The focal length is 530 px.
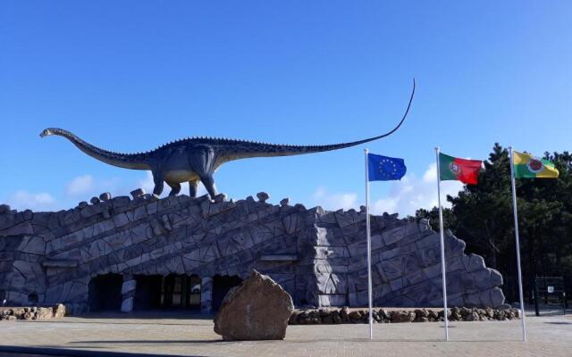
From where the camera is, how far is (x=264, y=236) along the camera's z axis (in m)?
19.8

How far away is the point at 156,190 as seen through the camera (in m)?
21.4

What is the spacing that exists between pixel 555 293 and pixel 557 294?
56.0 inches

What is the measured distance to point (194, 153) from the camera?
69.2ft

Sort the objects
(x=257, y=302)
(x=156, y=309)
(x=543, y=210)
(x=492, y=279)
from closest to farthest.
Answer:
(x=257, y=302) < (x=492, y=279) < (x=156, y=309) < (x=543, y=210)

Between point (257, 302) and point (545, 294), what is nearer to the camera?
point (257, 302)

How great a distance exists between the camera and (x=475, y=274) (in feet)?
62.0

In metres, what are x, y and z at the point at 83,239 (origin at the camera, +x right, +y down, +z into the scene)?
(-7.82, 2.37, 20.59)

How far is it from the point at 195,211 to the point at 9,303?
7.68 meters

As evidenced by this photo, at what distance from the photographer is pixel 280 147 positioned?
71.1 feet

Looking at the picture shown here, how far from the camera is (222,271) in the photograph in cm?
1950

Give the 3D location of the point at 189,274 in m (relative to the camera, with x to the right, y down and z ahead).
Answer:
(-3.57, 3.54, 19.61)

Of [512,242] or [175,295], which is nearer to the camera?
[175,295]

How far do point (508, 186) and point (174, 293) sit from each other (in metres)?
19.2

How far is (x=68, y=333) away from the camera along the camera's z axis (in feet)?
38.5

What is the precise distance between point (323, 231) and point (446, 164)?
8502mm

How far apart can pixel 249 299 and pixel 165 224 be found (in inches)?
424

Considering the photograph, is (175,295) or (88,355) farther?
(175,295)

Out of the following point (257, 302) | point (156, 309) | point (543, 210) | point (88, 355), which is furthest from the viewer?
point (543, 210)

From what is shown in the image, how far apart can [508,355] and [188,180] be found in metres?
15.5

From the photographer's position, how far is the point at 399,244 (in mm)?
19484

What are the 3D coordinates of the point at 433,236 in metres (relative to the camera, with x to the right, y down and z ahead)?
(5.42, 2.11, 19.52)

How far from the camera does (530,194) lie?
31750 millimetres
